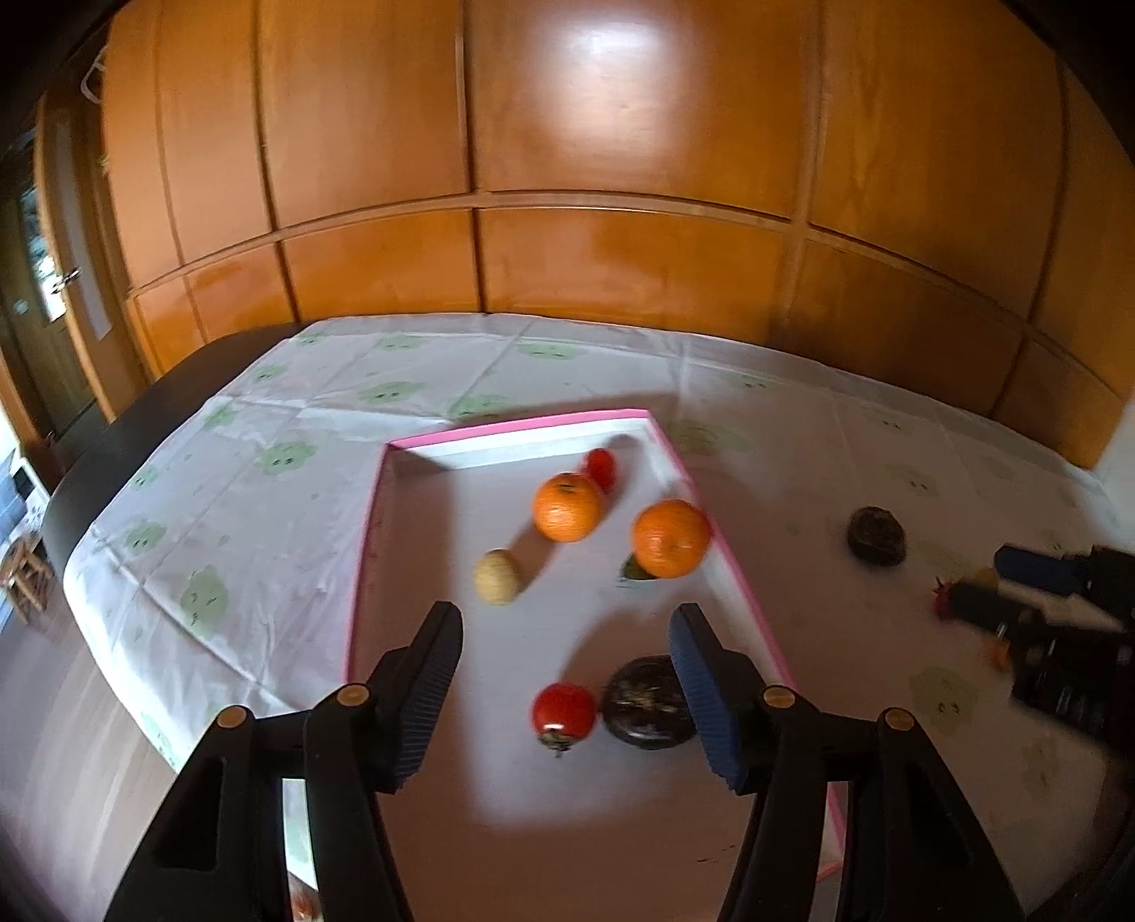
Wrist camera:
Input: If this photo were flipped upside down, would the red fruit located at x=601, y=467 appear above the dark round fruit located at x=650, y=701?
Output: no
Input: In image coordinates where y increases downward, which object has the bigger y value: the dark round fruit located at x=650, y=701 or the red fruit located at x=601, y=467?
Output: the dark round fruit
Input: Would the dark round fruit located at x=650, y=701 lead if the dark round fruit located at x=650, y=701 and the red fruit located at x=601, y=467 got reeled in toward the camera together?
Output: yes
